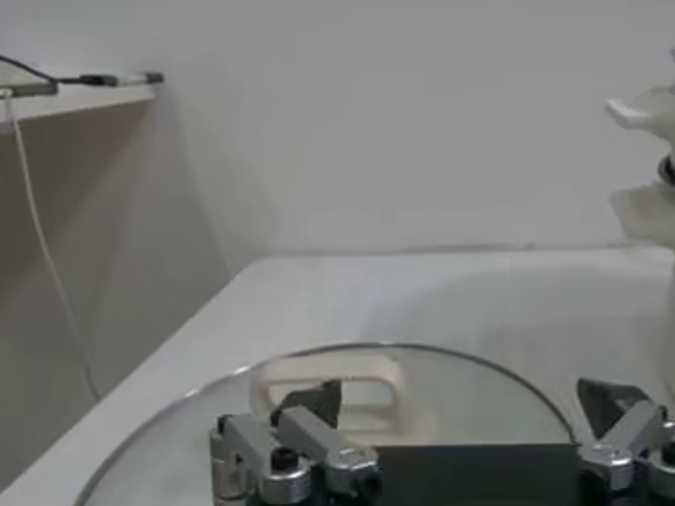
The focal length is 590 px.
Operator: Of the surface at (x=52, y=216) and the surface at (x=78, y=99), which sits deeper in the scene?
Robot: the surface at (x=52, y=216)
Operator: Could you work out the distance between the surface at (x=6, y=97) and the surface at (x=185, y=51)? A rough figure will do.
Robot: about 23 cm
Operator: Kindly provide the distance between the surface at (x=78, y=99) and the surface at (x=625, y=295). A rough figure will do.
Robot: about 55 cm
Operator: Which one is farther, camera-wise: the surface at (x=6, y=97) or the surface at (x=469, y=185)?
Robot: the surface at (x=469, y=185)
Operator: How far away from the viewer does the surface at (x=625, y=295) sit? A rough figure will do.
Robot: about 52 cm
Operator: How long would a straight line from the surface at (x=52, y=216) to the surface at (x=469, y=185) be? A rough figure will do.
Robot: about 54 cm
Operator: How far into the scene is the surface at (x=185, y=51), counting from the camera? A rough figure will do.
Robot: about 71 cm
